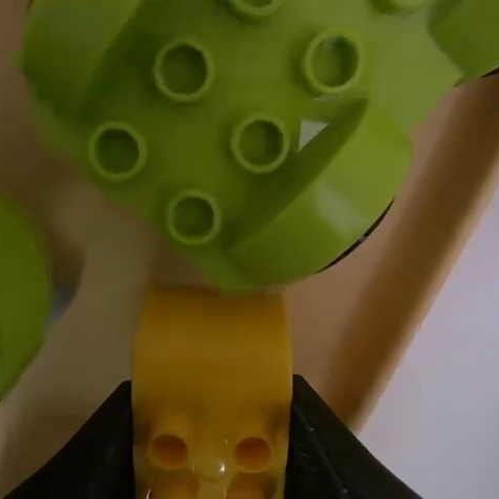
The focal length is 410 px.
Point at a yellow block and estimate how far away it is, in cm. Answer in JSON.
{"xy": [212, 337], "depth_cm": 8.0}
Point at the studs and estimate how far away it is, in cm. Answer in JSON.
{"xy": [254, 453], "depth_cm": 7.8}
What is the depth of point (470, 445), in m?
0.112
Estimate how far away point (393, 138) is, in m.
0.064
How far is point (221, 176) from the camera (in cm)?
6.8
